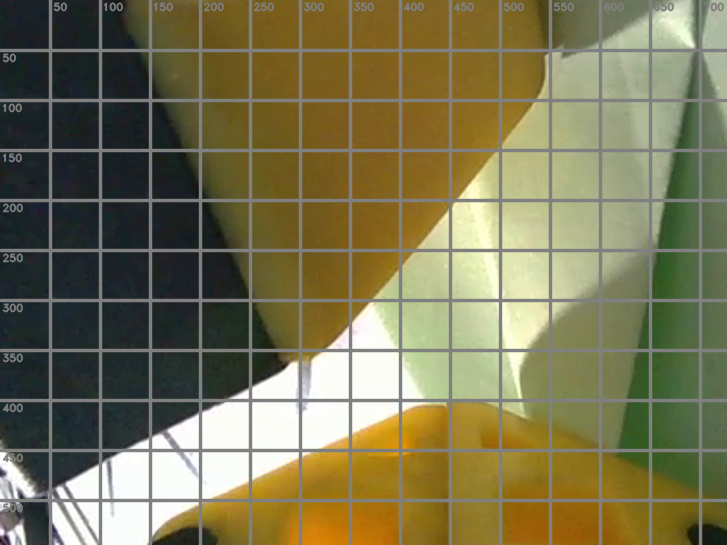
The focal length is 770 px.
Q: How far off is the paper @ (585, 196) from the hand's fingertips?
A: About 3.6 cm straight-line.
